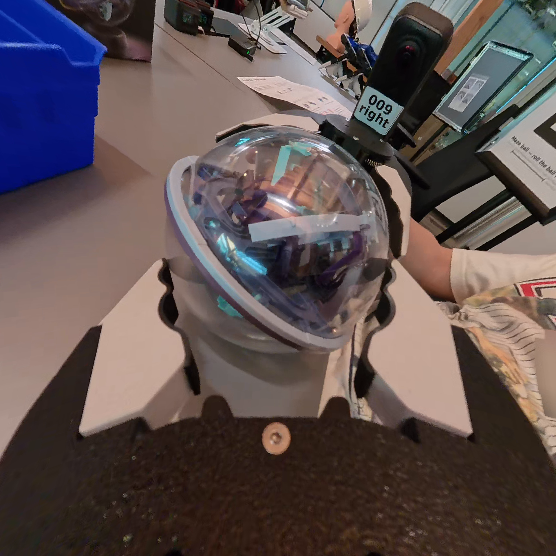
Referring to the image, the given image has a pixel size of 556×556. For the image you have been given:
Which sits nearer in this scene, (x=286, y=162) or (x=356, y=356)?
(x=286, y=162)

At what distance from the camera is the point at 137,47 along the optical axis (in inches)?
14.75

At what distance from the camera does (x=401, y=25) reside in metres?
0.171

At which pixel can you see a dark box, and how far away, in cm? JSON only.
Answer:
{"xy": [132, 33], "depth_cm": 35.6}

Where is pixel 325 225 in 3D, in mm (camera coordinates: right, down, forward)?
(23, -25, 111)

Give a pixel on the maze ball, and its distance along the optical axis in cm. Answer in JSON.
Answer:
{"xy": [279, 240], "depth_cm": 10.7}

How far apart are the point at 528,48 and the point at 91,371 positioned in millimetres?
7422

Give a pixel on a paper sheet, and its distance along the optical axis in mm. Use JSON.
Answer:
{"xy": [289, 93], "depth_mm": 642}

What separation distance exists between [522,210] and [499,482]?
4076 mm

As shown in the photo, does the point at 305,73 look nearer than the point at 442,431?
No

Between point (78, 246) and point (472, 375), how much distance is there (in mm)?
254

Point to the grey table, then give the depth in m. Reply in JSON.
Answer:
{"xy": [75, 255], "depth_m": 0.184}

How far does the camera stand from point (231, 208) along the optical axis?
0.110 metres

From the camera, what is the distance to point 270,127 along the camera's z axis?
14.0 centimetres

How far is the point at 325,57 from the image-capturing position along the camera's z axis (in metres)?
2.295

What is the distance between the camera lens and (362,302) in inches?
4.98

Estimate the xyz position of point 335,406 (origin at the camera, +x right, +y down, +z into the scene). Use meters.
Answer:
(0.015, 0.033, 0.059)

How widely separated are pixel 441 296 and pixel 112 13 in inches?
26.41

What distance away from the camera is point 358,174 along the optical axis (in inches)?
5.17

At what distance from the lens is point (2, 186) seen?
0.178 meters

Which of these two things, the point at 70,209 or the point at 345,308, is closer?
the point at 345,308

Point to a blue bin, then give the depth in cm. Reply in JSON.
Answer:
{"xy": [45, 90], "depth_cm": 15.9}
